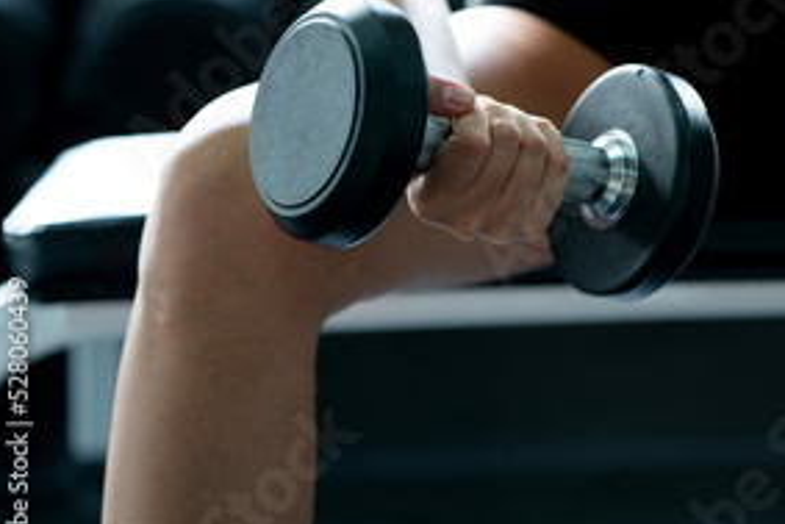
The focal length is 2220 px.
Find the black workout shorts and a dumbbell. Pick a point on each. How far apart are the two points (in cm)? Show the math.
Black workout shorts: at (730, 9), depth ≈ 146.0 cm
Dumbbell: at (389, 134), depth ≈ 104.5 cm
Gap in the image plane ≈ 18.9 cm
Depth gap = 146.0 - 104.5 = 41.5 cm
Distance = sqrt(gap in the image plane^2 + depth gap^2) = sqrt(18.9^2 + 41.5^2) = 45.6 cm
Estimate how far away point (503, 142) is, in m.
1.106
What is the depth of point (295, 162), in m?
1.069
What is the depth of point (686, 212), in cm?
113.9
